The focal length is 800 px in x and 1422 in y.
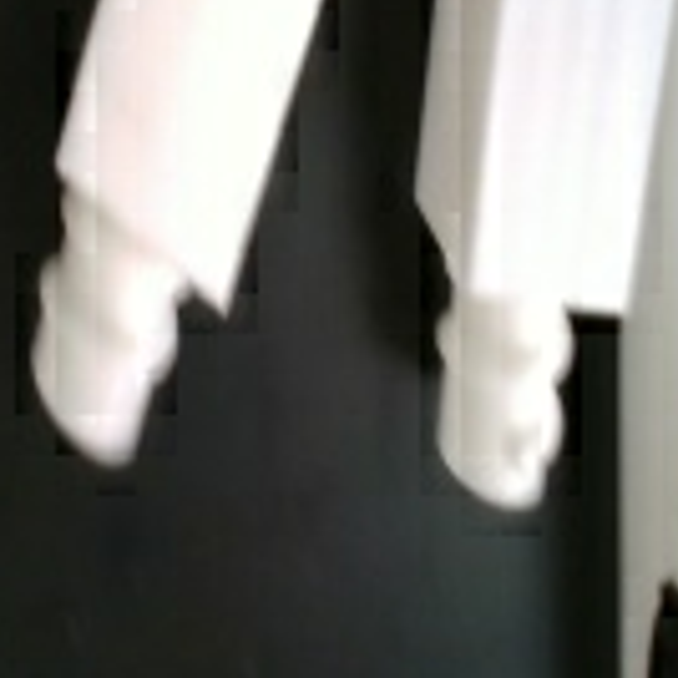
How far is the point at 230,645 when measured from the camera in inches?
7.19

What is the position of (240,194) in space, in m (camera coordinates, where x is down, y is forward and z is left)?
(-0.013, 0.127, 0.016)

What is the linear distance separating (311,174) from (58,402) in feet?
0.18

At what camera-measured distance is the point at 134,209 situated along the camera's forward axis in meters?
0.12

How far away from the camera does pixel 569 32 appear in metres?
0.13

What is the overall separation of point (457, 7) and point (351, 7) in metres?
0.02

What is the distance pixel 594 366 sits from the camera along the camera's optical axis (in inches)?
7.32

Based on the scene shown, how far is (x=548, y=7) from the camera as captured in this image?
133mm

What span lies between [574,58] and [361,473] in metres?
0.07

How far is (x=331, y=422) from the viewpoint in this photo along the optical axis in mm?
176

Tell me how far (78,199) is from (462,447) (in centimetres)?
7.8

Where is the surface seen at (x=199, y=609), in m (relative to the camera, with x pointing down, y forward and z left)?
(0.034, 0.179, 0.031)

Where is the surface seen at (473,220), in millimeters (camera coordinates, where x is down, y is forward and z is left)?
(-12, 140, -23)

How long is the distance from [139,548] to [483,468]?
73mm

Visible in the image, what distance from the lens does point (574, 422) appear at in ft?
0.62

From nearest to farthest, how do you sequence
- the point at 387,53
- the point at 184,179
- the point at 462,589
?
the point at 184,179
the point at 387,53
the point at 462,589

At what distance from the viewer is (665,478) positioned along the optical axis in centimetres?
17.4

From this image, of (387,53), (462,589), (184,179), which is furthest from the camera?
(462,589)

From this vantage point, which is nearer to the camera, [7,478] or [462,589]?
[7,478]

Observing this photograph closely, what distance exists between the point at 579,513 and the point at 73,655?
117 mm

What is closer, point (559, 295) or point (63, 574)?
point (559, 295)

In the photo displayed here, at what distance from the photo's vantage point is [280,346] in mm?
169
